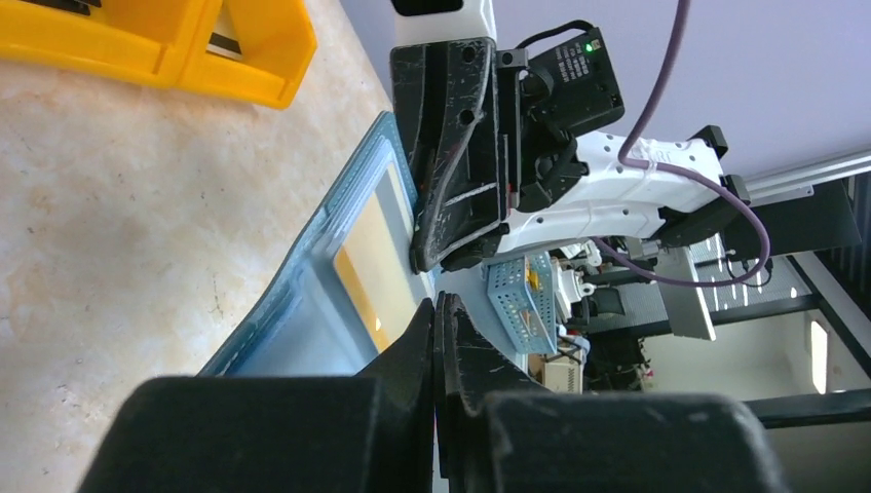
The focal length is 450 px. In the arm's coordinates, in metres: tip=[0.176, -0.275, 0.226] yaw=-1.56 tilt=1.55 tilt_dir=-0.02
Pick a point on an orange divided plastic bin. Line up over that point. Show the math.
Orange divided plastic bin: pixel (137, 43)
Spot straight below the gripper: (80, 403)
Offset right in the image ≈ -0.085 m, after correcting for the viewing angle (in raw pixels, the point is right of the landing spot)
Offset up in the image ≈ 0.181 m
Image right, in the arm's axes = (cos(yaw), sin(yaw)) = (cos(-1.56), sin(-1.56)) = (0.011, -1.000)
Image up, in the arm's axes = (-sin(yaw), cos(yaw)) = (1.000, 0.011)
Move = offset right × image right + offset up × image up = -0.085 × (0.011, -1.000) + 0.181 × (1.000, 0.011) = (0.180, 0.087) m
Target = tip + move = (0.176, -0.275) + (0.180, 0.087) = (0.356, -0.188) m
Distance to move = √(0.180² + 0.087²) = 0.200 m
Lined up before the move (within 0.02 m)? 0.200 ≥ 0.02, so no
